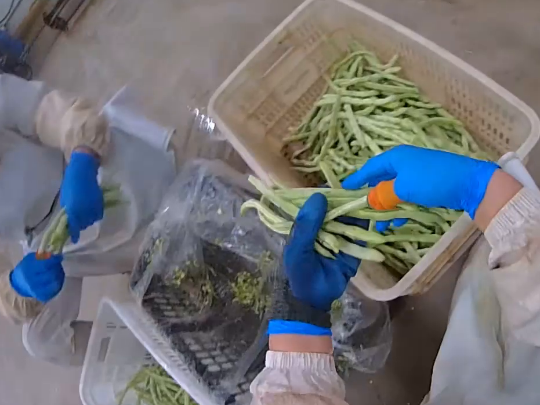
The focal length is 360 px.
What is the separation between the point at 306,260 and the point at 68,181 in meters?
0.502

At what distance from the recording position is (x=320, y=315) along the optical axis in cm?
36.6

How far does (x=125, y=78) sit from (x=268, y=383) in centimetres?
193.2

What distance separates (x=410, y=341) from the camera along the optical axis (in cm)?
71.7

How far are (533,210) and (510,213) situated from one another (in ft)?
0.070

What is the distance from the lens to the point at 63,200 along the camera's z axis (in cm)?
61.8

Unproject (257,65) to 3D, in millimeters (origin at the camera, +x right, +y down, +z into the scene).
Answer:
(-42, -325, 820)

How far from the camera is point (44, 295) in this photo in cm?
58.3

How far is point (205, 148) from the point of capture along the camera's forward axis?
127.0 centimetres

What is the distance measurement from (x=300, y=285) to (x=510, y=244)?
0.206m

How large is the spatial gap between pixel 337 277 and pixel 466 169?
0.181 meters

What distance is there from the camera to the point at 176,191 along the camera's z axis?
813 millimetres

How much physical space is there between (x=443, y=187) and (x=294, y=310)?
190mm

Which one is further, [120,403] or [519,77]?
[120,403]

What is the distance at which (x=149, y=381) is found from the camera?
1092mm

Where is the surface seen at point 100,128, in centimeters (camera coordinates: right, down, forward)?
(-36.4, -14.9, 68.4)

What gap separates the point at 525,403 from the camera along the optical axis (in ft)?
0.894

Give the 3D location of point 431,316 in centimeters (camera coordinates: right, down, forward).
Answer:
(34.7, 25.6, 70.6)

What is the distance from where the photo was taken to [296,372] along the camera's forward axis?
1.034 feet
